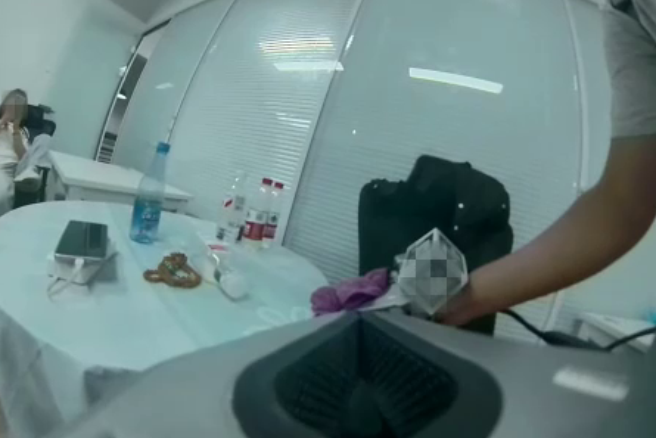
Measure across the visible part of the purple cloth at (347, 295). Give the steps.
Physical size ≈ 12.7 cm
Opposite edges: (313, 307), (388, 281)
Size in the image = √((388 − 313)² + (307 − 281)²) = 79 px
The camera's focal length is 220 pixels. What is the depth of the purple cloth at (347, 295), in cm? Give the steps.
Depth = focal length × physical size / size in the image = 220 × 12.7 / 79 = 35.4 cm
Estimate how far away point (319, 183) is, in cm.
91.9
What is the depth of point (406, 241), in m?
0.60
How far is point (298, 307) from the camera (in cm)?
39.3
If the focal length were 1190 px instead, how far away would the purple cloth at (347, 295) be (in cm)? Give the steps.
Depth = focal length × physical size / size in the image = 1190 × 12.7 / 79 = 191.3 cm
